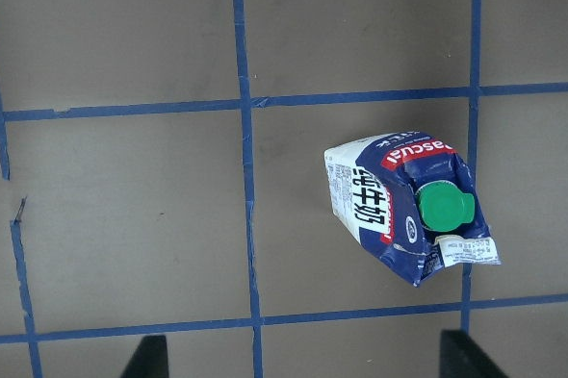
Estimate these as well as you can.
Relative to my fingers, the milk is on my right.
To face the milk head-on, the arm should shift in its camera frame up.
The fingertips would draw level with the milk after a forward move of 14.1 centimetres.
